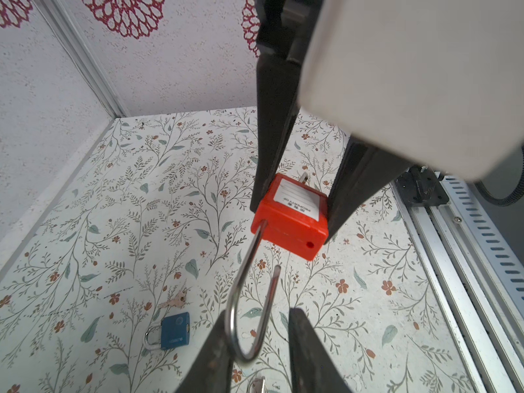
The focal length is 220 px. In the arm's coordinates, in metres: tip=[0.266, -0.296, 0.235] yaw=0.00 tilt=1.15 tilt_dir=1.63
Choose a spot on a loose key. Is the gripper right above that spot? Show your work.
Loose key: pixel (178, 300)
Where the gripper would land: (259, 321)
Error right in the picture ≈ -0.153 m
Error up in the picture ≈ 0.075 m
Picture right, in the arm's axes = (cos(yaw), sin(yaw)) = (cos(0.00), sin(0.00)) = (1.000, 0.000)
Picture up, in the arm's axes = (-sin(yaw), cos(yaw)) = (0.000, 1.000)
Move = error right × picture right + error up × picture up = -0.153 × (1.000, 0.000) + 0.075 × (0.000, 1.000) = (-0.153, 0.075) m
New position = tip + move = (0.266, -0.296) + (-0.153, 0.075) = (0.113, -0.221) m
Length of the move = √((-0.153)² + 0.075²) = 0.170 m
Lined up (within 0.02 m)? 0.170 ≥ 0.02, so no
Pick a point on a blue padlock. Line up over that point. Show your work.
Blue padlock: pixel (173, 331)
Where the gripper would land: (259, 321)
Error right in the picture ≈ -0.145 m
Error up in the picture ≈ 0.035 m, after correcting for the viewing angle (in raw pixels, the point is below the landing spot)
Picture right, in the arm's axes = (cos(yaw), sin(yaw)) = (cos(0.00), sin(0.00)) = (1.000, 0.000)
Picture up, in the arm's axes = (-sin(yaw), cos(yaw)) = (0.000, 1.000)
Move = error right × picture right + error up × picture up = -0.145 × (1.000, 0.000) + 0.035 × (0.000, 1.000) = (-0.145, 0.035) m
New position = tip + move = (0.266, -0.296) + (-0.145, 0.035) = (0.121, -0.261) m
Length of the move = √((-0.145)² + 0.035²) = 0.149 m
Lined up before moving (within 0.02 m)? 0.149 ≥ 0.02, so no
